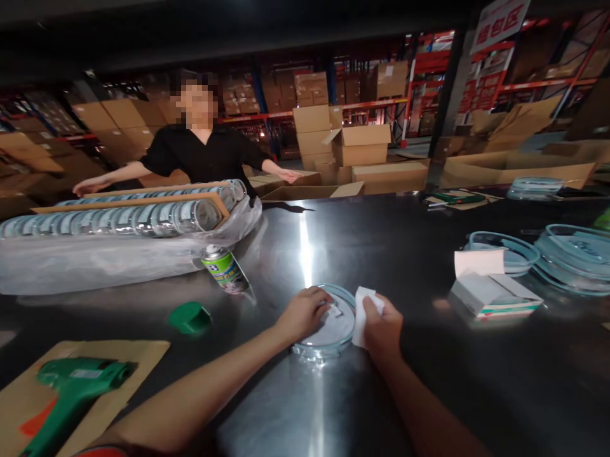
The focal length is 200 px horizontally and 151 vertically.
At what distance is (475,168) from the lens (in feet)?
4.394

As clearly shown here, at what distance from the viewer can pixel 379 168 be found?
6.229 ft

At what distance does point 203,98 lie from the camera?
112.6 centimetres

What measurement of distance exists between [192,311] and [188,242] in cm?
25.9

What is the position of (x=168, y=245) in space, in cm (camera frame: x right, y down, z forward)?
(-39.4, 6.4, 59.0)

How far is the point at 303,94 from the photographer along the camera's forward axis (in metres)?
5.656

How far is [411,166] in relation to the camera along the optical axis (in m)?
1.879

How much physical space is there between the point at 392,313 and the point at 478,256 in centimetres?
27.1

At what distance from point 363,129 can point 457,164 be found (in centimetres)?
97.6

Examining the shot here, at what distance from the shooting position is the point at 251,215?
2.832ft

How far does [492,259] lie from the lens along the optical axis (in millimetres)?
426

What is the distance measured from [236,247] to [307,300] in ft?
1.603

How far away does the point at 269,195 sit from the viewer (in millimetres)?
2337

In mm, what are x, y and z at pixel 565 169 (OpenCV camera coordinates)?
(1551, -468, 1139)

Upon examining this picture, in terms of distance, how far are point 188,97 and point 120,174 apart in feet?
2.031

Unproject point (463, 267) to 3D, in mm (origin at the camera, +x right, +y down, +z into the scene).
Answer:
(344, 111, 429)

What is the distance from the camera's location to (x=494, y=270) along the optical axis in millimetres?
430
